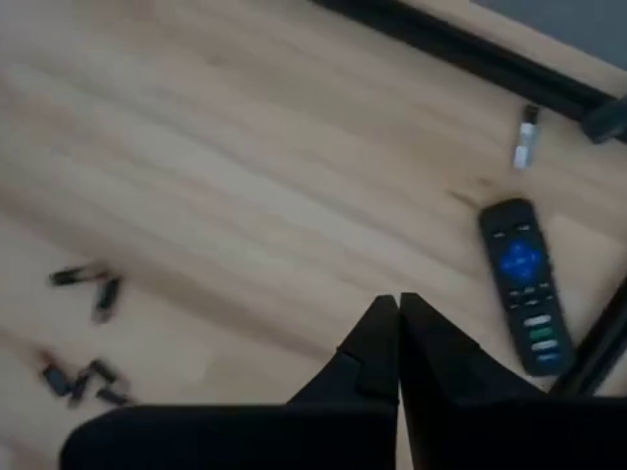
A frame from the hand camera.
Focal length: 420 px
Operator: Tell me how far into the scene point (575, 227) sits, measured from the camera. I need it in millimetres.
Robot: 300 mm
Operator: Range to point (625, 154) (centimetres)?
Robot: 28.2 cm
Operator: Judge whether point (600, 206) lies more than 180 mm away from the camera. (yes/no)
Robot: Yes
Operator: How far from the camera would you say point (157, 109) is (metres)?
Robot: 0.363 m
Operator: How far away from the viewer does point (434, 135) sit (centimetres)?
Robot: 31.3 cm
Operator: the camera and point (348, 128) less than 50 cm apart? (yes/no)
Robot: Yes
